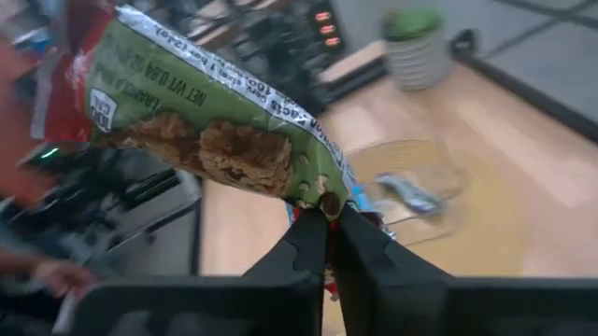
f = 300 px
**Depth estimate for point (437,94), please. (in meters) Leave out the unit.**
0.670

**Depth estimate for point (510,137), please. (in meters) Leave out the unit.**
0.520

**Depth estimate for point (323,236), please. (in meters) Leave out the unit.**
0.075

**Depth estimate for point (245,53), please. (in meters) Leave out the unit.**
0.624

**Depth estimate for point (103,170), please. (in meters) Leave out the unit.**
0.829

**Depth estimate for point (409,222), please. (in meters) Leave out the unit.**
0.495

